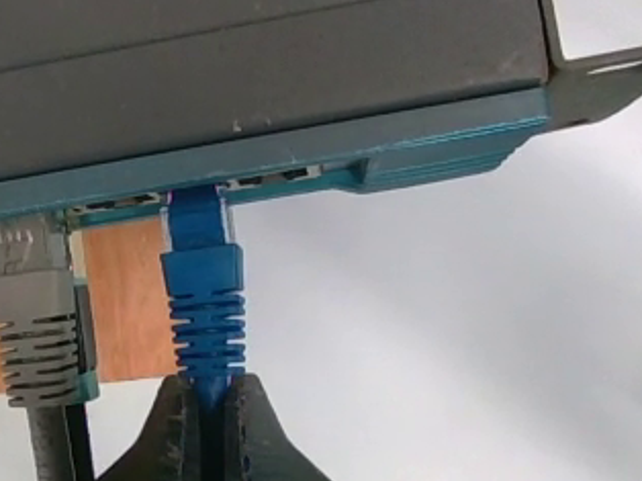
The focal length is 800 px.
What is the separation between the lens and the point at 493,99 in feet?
0.37

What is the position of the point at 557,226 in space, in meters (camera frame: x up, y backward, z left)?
(0.007, -0.431, -0.121)

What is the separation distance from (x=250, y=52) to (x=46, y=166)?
3.4 centimetres

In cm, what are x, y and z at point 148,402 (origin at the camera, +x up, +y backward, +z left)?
(-8.6, -41.6, 9.3)

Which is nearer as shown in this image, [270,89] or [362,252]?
[270,89]

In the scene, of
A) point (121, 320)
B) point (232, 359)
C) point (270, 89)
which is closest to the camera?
point (270, 89)

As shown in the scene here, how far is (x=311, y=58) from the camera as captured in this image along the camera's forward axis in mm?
114

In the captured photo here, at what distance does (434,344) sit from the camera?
42.3cm

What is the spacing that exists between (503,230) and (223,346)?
1.041ft

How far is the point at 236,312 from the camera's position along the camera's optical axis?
0.442 ft

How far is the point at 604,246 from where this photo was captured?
0.43m

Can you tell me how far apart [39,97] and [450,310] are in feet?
1.10

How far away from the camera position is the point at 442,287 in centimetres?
42.7

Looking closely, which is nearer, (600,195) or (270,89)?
(270,89)

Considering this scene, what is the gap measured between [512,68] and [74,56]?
0.202 feet

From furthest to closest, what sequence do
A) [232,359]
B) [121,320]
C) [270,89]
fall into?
[121,320], [232,359], [270,89]

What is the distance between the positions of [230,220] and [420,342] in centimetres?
29.3

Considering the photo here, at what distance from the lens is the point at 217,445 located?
0.11 meters

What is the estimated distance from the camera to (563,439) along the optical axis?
419 mm

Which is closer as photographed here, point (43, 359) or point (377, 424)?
point (43, 359)

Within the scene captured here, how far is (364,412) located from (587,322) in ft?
0.40

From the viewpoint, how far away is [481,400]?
1.380ft

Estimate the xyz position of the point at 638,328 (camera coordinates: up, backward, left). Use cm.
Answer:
(-4.6, -42.7, -16.1)
